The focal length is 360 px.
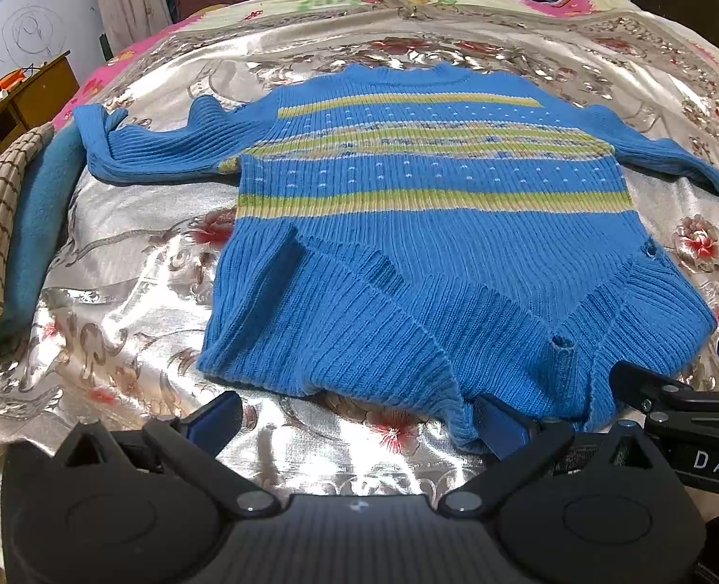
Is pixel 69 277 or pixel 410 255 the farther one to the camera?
pixel 69 277

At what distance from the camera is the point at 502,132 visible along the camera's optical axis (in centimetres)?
28.6

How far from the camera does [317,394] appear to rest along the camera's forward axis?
0.178 m

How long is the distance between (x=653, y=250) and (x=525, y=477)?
0.661 ft

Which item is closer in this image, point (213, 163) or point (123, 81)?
point (213, 163)

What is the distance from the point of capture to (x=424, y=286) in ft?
0.567

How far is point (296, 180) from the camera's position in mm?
256

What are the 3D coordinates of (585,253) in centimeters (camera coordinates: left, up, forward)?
(-14.8, 2.7, 19.9)

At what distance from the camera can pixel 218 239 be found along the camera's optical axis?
22.9 cm

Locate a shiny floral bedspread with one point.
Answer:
(133, 278)

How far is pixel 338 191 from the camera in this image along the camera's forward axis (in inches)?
9.83

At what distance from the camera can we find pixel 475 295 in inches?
6.39

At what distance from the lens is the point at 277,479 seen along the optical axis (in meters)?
0.154

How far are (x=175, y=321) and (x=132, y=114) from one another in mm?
371

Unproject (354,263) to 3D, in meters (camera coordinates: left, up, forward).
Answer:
(0.003, 0.014, 0.182)

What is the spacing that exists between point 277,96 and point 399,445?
1.200 feet

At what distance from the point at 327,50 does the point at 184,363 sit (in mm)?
493

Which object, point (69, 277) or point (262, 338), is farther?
point (69, 277)
